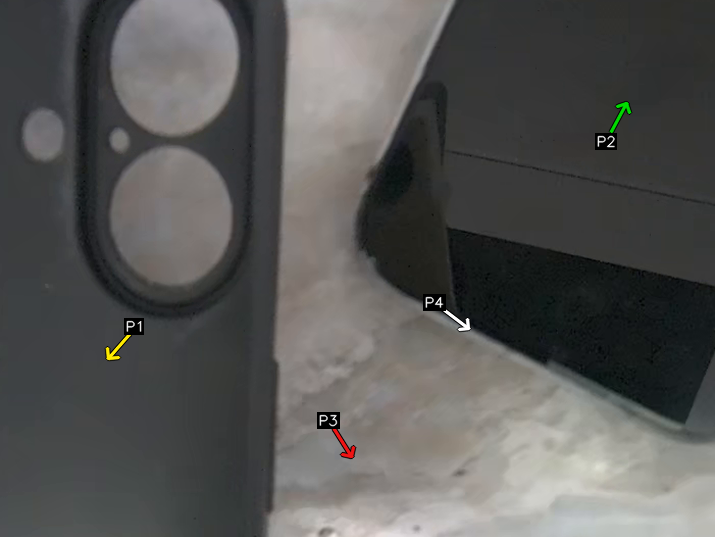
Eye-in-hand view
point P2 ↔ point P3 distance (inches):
2.7
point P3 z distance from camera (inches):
4.9
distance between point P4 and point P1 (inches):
2.3
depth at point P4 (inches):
4.5
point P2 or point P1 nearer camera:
point P1
